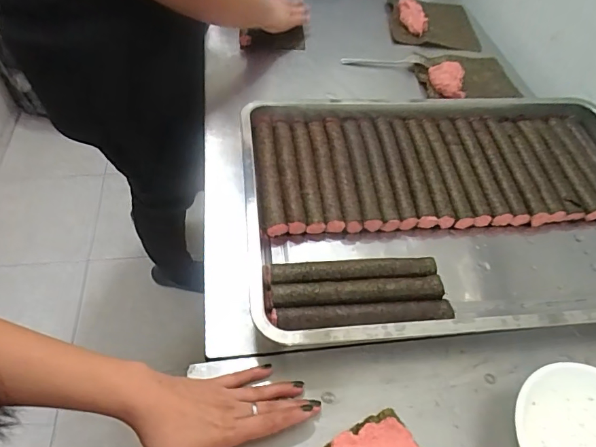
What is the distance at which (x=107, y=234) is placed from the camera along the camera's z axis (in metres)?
1.430

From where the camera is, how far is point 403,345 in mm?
476

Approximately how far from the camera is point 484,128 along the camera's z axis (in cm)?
66.7

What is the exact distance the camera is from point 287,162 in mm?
585

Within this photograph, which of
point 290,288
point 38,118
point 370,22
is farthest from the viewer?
point 38,118

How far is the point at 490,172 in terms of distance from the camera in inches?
24.08

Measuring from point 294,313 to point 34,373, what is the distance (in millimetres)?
239

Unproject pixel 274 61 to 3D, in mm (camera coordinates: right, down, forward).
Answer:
(-43, -302, 796)

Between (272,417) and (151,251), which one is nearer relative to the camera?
(272,417)

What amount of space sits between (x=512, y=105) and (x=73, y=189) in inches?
56.71

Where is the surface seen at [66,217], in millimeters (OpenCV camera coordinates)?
(-807, -22, 1485)

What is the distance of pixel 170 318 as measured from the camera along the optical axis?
1.228m

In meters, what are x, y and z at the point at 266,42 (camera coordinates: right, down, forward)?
(-0.058, -0.330, 0.779)

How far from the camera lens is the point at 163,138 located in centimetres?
83.6

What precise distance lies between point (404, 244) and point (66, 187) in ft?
4.595

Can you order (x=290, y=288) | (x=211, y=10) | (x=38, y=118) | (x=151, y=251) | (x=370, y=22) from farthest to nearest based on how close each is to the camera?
1. (x=38, y=118)
2. (x=151, y=251)
3. (x=370, y=22)
4. (x=211, y=10)
5. (x=290, y=288)

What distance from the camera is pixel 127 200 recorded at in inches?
57.63

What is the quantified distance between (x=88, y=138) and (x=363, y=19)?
0.616 meters

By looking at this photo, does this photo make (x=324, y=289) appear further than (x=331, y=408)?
Yes

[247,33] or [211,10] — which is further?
[247,33]

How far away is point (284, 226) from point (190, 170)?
430 mm

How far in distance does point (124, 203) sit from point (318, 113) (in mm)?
1025

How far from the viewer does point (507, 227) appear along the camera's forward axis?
582 mm
